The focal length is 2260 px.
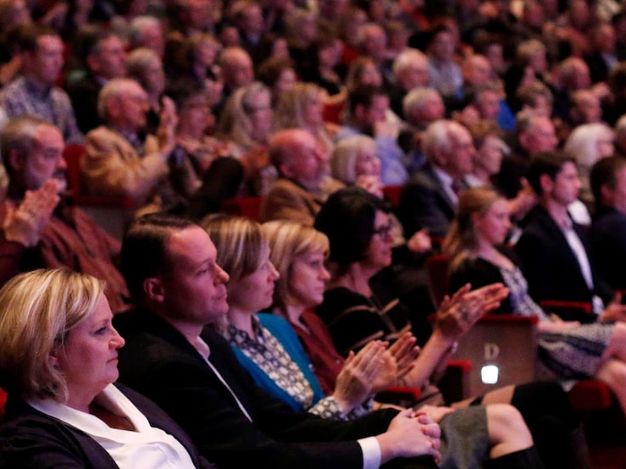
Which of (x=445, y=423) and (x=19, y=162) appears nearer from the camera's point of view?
(x=445, y=423)

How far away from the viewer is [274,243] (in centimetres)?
509

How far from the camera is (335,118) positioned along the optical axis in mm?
11585

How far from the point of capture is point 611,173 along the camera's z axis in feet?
26.7

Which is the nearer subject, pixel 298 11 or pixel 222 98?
pixel 222 98

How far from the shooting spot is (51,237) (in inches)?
232

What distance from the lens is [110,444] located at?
3.18 metres

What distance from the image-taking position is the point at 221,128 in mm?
9612

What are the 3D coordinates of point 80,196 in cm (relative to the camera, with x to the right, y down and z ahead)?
(-81, -13, 785)

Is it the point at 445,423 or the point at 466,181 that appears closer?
the point at 445,423

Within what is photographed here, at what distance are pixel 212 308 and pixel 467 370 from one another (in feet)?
6.77

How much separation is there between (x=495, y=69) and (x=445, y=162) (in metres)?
5.32

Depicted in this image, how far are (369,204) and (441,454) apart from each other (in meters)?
1.23

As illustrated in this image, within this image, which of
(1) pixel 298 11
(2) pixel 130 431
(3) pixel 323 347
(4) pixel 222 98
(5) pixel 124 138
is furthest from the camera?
(1) pixel 298 11

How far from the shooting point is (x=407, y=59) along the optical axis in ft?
39.1

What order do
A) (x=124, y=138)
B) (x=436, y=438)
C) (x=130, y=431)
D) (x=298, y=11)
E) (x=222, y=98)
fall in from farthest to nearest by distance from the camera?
(x=298, y=11) → (x=222, y=98) → (x=124, y=138) → (x=436, y=438) → (x=130, y=431)

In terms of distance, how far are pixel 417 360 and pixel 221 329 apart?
1147 millimetres

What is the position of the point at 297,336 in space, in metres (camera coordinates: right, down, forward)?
(-0.03, 0.23, 5.13)

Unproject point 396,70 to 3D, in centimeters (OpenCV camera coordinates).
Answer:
(45, -88, 1214)

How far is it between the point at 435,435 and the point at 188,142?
4.63m

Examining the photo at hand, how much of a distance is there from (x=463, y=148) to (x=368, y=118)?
113 cm

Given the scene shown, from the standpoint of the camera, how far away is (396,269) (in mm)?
7460

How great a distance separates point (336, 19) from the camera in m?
14.8
